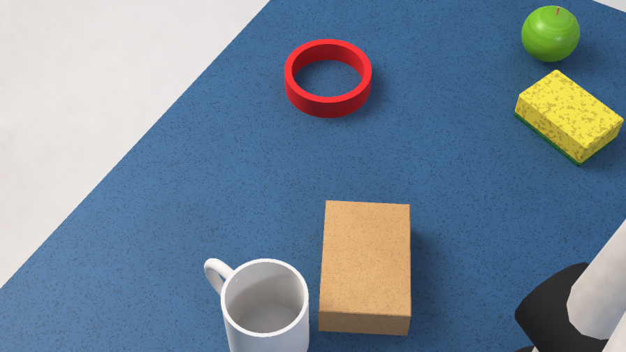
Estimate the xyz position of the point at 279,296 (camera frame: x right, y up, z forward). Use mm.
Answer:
(-29, -103, 710)

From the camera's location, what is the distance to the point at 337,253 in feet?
2.346

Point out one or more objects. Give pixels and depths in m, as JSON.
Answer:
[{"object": "sponge", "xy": [567, 117], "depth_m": 0.811}, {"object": "mug", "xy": [262, 305], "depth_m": 0.723}, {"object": "box", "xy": [366, 268], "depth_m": 0.706}]

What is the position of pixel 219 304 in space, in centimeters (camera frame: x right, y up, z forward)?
(-8.3, -11.3, 72.9)

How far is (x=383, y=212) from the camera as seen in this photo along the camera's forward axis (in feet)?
2.427

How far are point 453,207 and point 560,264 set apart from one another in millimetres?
110

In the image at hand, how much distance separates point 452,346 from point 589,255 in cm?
16.1

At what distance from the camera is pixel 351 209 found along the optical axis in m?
0.742

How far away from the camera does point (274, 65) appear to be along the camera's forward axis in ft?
2.952

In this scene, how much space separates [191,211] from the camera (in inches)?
30.98

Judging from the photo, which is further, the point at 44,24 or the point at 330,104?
the point at 44,24

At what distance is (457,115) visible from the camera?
0.857 meters

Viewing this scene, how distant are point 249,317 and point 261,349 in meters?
0.074

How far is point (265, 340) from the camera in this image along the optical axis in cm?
63.2

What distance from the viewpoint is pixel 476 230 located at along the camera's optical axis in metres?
0.773

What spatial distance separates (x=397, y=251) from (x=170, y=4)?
1.296 m

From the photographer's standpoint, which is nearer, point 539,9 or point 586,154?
point 586,154

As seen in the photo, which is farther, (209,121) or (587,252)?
(209,121)
